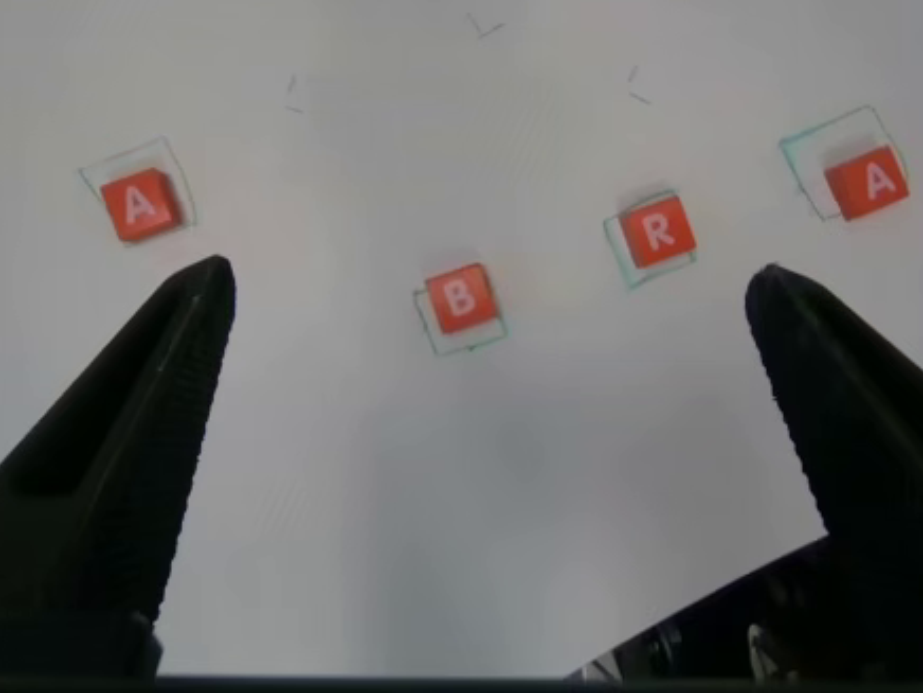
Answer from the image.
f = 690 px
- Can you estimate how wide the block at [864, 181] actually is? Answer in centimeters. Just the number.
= 3.5
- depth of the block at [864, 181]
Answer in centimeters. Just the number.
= 35.6
